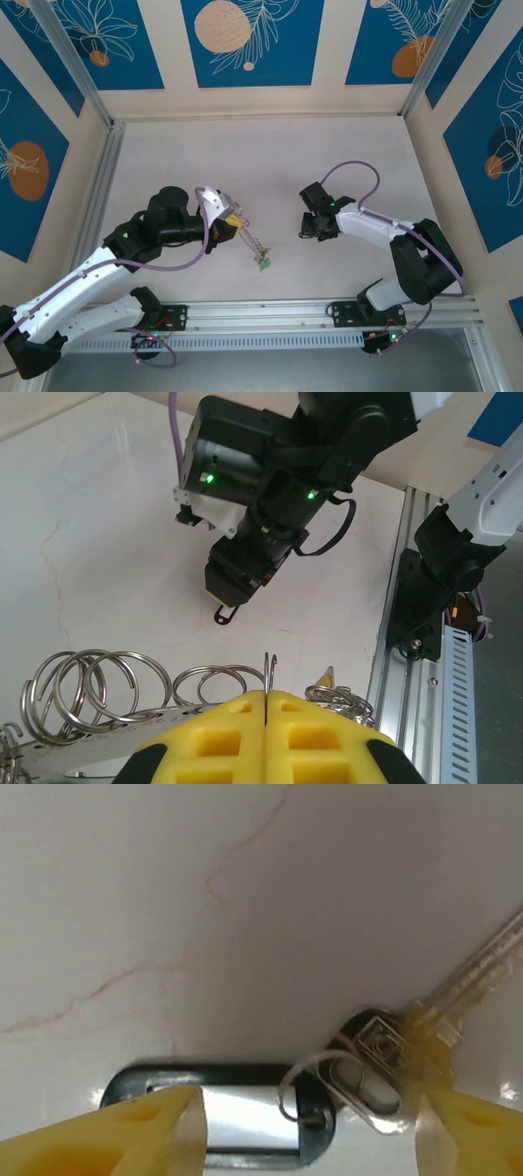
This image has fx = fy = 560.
lateral gap to the keys near (x=343, y=1078) (centimetres; count right as positive)	+0.6
axial distance tip to the keys near (x=343, y=1078) (centimetres)	1.3
